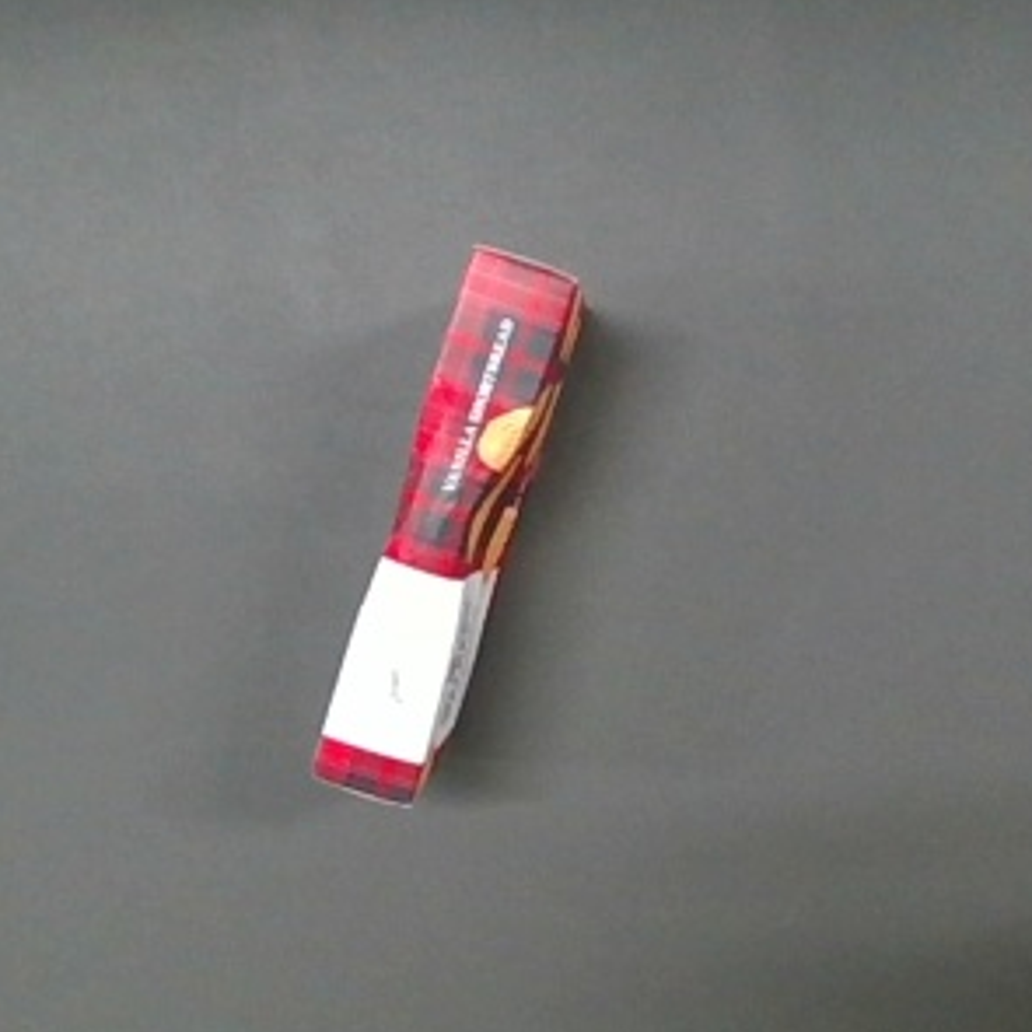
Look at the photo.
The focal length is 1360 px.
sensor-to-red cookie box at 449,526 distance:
52.6 centimetres.
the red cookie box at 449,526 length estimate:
22.2 centimetres.
